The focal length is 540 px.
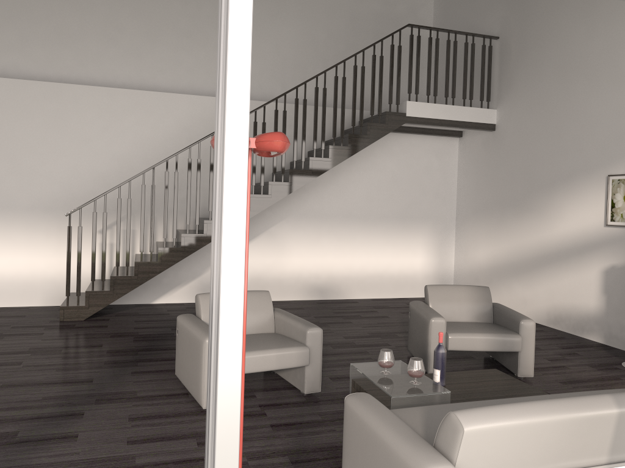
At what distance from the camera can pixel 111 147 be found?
7461mm

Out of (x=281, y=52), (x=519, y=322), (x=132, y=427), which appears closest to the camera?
(x=132, y=427)

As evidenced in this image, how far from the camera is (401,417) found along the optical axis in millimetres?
2732

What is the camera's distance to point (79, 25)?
8217 millimetres

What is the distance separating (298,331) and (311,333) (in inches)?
6.2

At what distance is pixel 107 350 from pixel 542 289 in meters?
5.35

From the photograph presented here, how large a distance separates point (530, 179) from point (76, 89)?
6.28 metres

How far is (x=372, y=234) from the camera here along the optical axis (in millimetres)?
8667

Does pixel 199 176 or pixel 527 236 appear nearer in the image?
pixel 199 176

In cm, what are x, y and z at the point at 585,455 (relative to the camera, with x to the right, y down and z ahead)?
(113, 100, 223)

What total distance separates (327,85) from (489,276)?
4193mm

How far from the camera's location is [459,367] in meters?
5.07

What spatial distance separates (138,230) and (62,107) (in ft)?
6.32

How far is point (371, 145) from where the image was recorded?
28.3 feet

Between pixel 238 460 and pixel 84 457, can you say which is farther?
pixel 84 457

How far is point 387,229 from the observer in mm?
8740

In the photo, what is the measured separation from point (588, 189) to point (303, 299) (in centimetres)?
423

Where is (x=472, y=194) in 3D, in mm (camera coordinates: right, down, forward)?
(2563, -306, 8687)

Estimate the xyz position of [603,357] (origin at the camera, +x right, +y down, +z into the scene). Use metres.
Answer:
(3.00, 1.49, 5.58)

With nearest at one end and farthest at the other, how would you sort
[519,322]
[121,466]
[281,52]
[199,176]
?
1. [121,466]
2. [519,322]
3. [199,176]
4. [281,52]

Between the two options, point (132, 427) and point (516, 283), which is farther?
point (516, 283)

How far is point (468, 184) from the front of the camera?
346 inches

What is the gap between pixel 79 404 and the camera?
152 inches
